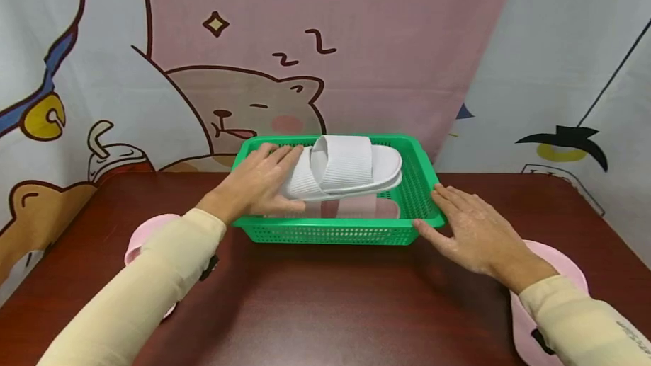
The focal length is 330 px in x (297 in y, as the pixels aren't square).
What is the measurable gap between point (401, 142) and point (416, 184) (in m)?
0.108

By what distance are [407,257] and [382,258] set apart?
1.64 inches

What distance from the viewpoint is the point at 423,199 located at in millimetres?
581

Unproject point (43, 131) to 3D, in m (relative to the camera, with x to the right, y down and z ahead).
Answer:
(-0.464, -0.093, 0.497)

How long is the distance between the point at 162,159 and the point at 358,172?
48.5cm

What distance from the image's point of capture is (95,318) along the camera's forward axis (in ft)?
0.890

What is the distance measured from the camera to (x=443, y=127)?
67.5 centimetres

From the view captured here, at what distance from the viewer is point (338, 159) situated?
0.495m

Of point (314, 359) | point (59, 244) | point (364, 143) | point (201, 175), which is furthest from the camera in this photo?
point (201, 175)

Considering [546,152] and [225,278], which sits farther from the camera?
[546,152]

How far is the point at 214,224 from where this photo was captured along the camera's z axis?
38.4 centimetres

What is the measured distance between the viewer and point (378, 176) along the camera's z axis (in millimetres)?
508

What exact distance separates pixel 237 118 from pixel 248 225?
0.248 m

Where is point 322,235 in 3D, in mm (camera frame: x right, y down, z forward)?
(-6, 97, 560)

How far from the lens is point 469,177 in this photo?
81.4 centimetres

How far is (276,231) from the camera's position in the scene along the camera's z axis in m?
0.547

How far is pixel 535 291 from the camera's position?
0.381m

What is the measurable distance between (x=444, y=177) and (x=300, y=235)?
1.418 ft

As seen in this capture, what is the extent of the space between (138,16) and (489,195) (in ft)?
2.586

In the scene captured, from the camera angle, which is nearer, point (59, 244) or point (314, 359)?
point (314, 359)

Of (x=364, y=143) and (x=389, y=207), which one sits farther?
(x=389, y=207)

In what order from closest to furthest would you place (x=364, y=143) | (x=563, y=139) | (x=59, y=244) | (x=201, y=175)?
(x=364, y=143) → (x=59, y=244) → (x=563, y=139) → (x=201, y=175)

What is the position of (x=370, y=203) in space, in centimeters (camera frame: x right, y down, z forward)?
(7.7, 3.9, 58.8)
